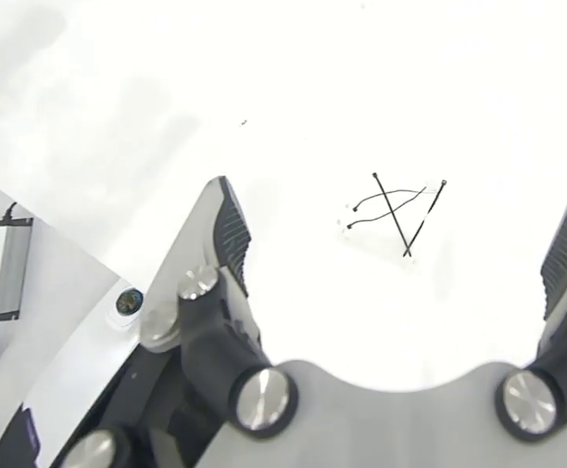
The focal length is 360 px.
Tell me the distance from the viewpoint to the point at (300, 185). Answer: 418 millimetres
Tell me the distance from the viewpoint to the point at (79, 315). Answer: 1345 millimetres
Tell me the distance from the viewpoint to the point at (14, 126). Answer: 544 millimetres
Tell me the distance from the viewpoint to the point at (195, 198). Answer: 462 millimetres
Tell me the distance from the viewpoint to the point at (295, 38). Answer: 421 millimetres
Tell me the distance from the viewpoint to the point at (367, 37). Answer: 387 millimetres
